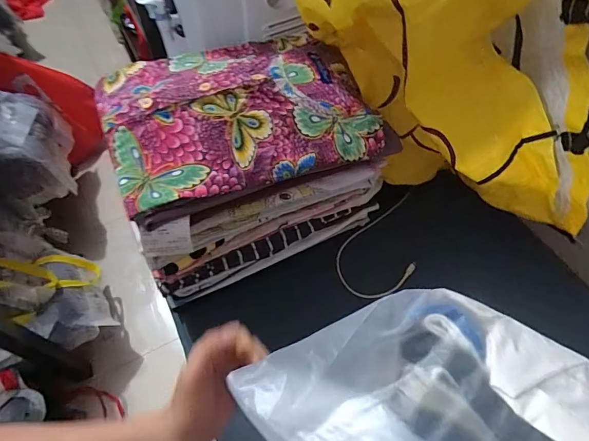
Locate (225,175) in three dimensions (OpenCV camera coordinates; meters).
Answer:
(-0.082, -0.054, 0.465)

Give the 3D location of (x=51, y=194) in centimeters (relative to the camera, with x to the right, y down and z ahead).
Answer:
(-85.6, -9.3, 138.6)

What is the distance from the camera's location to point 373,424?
24.2cm

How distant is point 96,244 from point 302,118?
4.805ft

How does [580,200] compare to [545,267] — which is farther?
[545,267]

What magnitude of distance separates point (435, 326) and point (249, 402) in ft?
0.46

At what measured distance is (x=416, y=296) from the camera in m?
0.28

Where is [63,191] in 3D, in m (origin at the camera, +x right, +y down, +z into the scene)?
(-0.837, -0.105, 1.427)

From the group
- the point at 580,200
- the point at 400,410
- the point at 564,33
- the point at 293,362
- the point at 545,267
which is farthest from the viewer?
the point at 545,267

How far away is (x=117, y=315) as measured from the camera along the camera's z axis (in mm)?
1444

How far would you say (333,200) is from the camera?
0.59 m

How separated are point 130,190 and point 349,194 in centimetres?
30.4

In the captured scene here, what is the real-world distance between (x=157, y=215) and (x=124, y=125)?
0.13 metres

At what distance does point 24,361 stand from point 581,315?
53.25 inches

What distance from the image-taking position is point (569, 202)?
58.6 centimetres

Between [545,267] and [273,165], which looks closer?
[273,165]

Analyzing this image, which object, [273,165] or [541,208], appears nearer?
[273,165]

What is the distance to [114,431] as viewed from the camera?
36.1cm

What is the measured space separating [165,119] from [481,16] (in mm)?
383

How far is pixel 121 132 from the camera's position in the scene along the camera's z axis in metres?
0.47

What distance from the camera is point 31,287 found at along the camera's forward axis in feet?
3.69

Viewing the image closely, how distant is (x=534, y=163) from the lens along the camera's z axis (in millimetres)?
530

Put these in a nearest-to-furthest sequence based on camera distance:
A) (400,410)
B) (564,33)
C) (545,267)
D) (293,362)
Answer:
(400,410)
(293,362)
(564,33)
(545,267)
